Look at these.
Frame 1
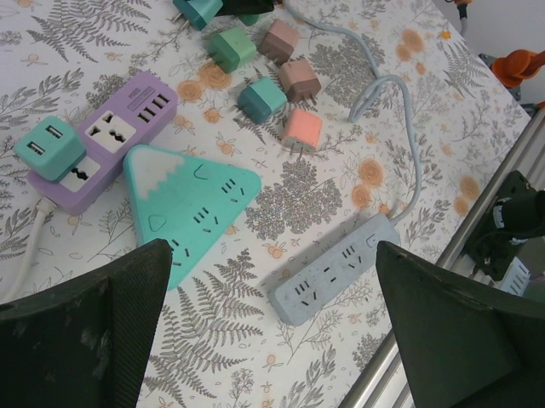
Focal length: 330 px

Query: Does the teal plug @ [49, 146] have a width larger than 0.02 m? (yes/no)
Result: yes
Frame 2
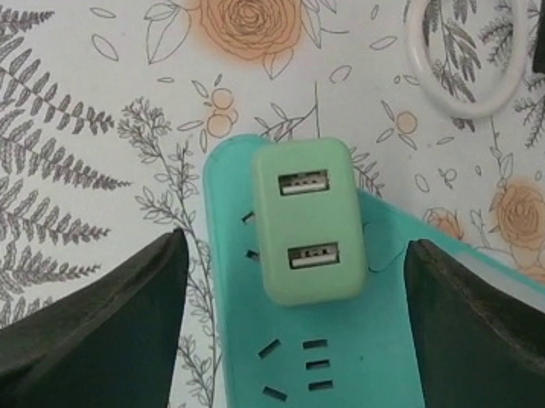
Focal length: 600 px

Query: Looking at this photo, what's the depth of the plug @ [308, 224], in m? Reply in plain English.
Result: Close to 0.146 m.
